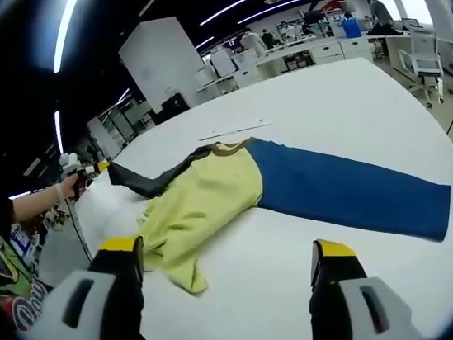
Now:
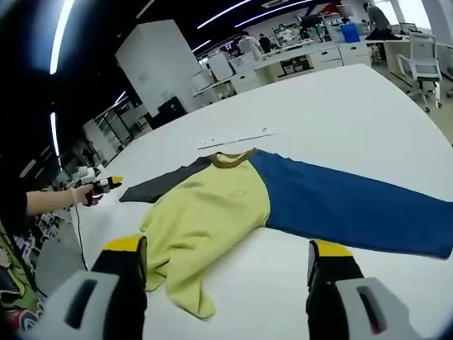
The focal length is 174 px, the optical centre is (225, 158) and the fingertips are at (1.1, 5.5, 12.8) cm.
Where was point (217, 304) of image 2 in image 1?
[209, 280]
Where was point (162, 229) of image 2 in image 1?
[162, 214]
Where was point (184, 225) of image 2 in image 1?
[182, 208]
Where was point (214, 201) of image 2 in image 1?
[210, 185]
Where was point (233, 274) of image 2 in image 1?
[225, 250]
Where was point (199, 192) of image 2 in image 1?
[197, 178]
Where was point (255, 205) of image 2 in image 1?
[248, 186]
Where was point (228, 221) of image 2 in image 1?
[222, 202]
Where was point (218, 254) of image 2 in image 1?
[211, 232]
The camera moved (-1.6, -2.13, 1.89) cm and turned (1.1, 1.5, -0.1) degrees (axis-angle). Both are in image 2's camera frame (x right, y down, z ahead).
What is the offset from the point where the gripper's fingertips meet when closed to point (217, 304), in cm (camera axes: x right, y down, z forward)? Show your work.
Match in image 1: (209, 280)
Lens distortion: too large to triangulate
Depth by eye ~ 16.7 cm
Right of the camera ~ -1.0 cm
Down from the camera ~ 19.0 cm
Offset = (right, down, depth) - fingertips = (-1.0, 19.0, 16.7) - (1.1, 5.5, 12.8) = (-2.1, 13.5, 3.9) cm
Is that point where the fingertips would close? no
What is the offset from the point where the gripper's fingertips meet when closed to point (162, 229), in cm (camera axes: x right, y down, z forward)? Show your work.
Match in image 1: (162, 214)
Lens distortion: too large to triangulate
Depth by eye ~ 31.1 cm
Right of the camera ~ -12.4 cm
Down from the camera ~ 14.2 cm
Offset = (right, down, depth) - fingertips = (-12.4, 14.2, 31.1) - (1.1, 5.5, 12.8) = (-13.5, 8.7, 18.3) cm
Is that point where the fingertips would close? no
